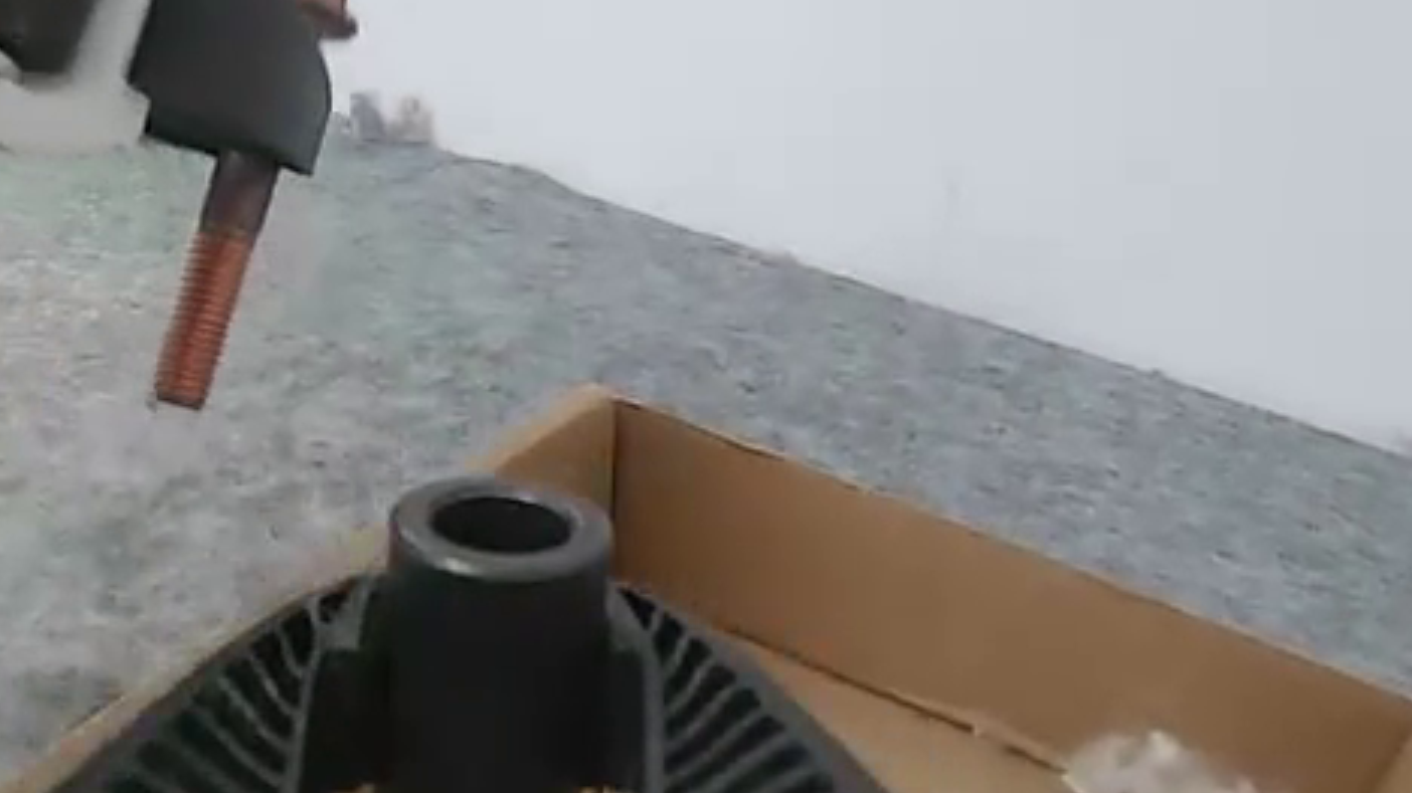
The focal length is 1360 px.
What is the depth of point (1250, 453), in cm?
34.7
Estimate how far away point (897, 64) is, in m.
0.397
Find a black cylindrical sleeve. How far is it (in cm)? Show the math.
Pixel: (484, 755)
Edges: (388, 701), (608, 711)
Span in pixels = sqrt((608 - 388)**2 + (711 - 701)**2) = 220 px
Physical span ~ 1.9 cm
Distance from the camera = focal length * physical span / span in pixels = 1360 * 1.9 / 220 = 11.7 cm
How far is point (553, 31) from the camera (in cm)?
44.9
